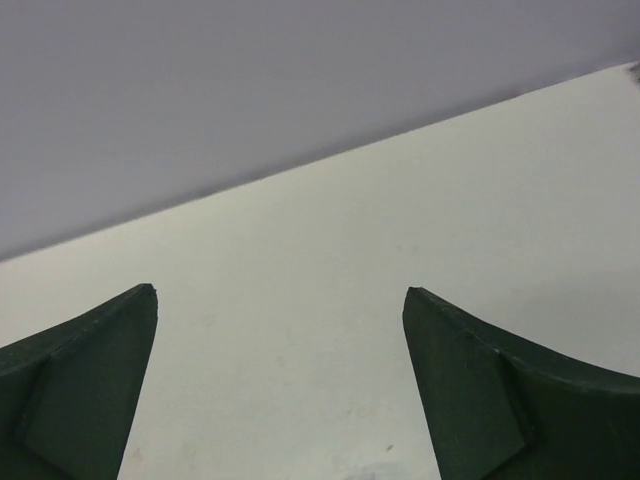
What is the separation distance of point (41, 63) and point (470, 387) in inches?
21.25

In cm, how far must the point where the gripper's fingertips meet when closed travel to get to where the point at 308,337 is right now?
31.6

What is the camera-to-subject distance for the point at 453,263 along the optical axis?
1.452 ft

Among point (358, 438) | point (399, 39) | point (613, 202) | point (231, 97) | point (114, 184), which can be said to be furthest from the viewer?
point (114, 184)

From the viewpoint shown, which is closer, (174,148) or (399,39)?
(399,39)

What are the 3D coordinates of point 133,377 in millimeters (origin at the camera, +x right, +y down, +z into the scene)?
(-54, 40, 122)

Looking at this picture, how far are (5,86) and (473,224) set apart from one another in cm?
54.3

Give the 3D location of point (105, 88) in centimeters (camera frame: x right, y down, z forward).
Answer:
(-24.9, -17.6, 48.4)

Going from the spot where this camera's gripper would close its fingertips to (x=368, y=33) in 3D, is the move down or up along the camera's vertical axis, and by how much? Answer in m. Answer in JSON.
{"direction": "up", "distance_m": 0.236}

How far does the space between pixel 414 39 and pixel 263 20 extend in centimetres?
16.2

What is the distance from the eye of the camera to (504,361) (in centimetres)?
8.5

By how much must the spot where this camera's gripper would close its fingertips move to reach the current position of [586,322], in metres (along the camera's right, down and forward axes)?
(0.232, 0.050, 0.221)

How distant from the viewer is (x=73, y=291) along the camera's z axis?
0.635 m

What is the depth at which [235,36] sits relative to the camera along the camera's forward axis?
44.9cm

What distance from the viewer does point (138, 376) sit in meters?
0.128

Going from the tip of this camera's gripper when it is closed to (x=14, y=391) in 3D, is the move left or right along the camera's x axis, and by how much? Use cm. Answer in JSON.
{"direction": "left", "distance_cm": 3.6}

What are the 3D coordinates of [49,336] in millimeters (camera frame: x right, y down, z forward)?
(-61, 22, 93)

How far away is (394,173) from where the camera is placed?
0.534m

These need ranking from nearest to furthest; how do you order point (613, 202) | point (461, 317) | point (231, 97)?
point (461, 317) < point (613, 202) < point (231, 97)

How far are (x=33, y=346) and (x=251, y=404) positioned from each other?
1.232 feet

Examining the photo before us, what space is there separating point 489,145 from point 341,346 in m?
0.284

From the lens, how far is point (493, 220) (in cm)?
45.3

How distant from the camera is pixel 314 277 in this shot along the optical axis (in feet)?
1.616

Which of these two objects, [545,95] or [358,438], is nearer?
[358,438]

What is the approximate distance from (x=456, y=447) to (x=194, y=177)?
0.563 m

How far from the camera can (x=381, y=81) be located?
509 mm

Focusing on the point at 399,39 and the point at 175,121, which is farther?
the point at 175,121
